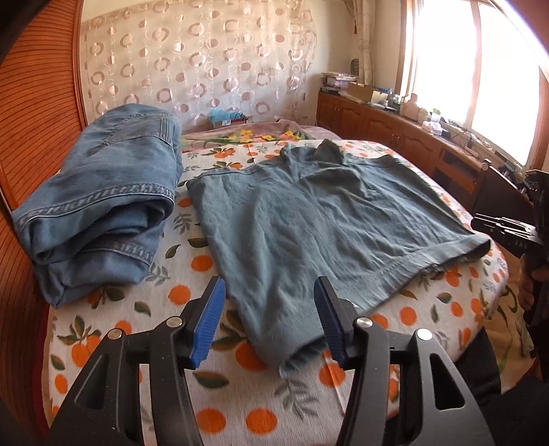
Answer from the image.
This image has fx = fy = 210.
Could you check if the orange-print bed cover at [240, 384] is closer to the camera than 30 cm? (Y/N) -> Y.
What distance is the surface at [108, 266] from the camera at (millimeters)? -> About 143 mm.
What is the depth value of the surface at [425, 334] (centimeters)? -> About 6.0 cm.
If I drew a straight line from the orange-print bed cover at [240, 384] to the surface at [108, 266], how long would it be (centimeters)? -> About 14.4 cm.
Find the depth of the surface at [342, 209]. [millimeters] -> About 266 mm.
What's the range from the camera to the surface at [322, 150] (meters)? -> About 0.369 m.
